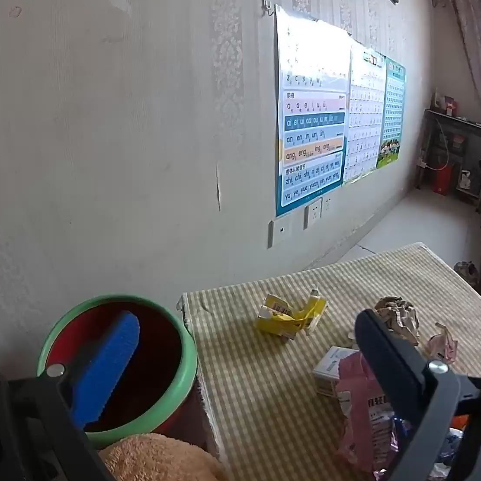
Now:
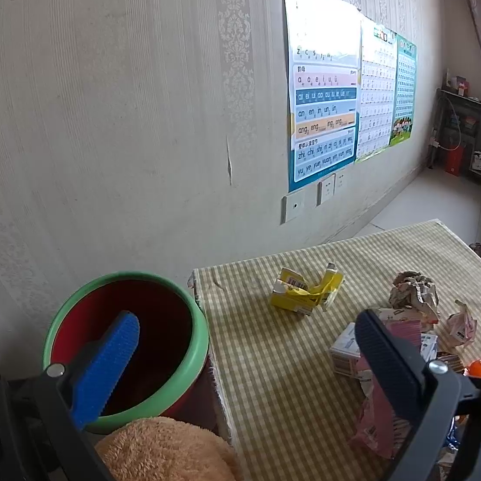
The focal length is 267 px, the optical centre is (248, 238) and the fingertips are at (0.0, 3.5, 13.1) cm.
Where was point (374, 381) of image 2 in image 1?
[353, 400]
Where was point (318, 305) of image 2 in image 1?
[302, 329]
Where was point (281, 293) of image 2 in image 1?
[266, 318]
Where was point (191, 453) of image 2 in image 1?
[182, 467]
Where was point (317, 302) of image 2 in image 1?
[300, 327]
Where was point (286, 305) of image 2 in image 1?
[271, 329]
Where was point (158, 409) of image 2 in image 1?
[150, 426]
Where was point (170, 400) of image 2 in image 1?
[161, 418]
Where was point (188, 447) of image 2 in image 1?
[180, 462]
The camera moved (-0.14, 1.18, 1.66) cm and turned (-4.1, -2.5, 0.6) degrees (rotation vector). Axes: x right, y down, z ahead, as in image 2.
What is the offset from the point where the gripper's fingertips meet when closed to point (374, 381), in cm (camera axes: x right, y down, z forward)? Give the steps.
In image 1: (353, 400)
Lens distortion: too large to triangulate
Depth by eye ≈ 17.1 cm
Right of the camera ≈ 9.9 cm
Down from the camera ≈ 11.3 cm
From the fingertips = (right, down, depth) − fingertips = (9.9, 11.3, 17.1) − (0.0, 3.5, 13.1) = (9.9, 7.8, 4.0) cm
If I closed now, would that point be between the fingertips? no
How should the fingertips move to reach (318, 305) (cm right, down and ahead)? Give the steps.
In image 1: (302, 329)
Lens distortion: small
Without the rotation = (302, 329) rotated by (4.1, 2.5, -0.6) degrees = (314, 308)
Parallax in x = 314 − 318 = -4 px, too small to triangulate
Depth by eye ≈ 35.5 cm
Right of the camera ≈ 9.8 cm
Down from the camera ≈ 9.3 cm
From the fingertips = (right, down, depth) − fingertips = (9.8, 9.3, 35.5) − (0.0, 3.5, 13.1) = (9.8, 5.8, 22.4) cm
If I closed now, would that point be between the fingertips? no
